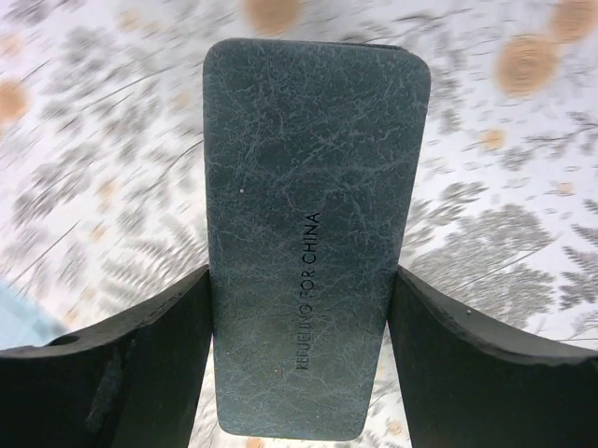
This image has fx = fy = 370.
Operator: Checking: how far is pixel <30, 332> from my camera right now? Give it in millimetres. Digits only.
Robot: 343
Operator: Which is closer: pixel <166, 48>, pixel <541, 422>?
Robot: pixel <541, 422>
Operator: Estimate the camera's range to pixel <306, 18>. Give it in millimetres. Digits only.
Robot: 257
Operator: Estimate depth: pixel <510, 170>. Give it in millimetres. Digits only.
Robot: 270
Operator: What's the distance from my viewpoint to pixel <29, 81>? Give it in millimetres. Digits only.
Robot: 285
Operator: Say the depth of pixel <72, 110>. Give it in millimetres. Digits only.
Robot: 288
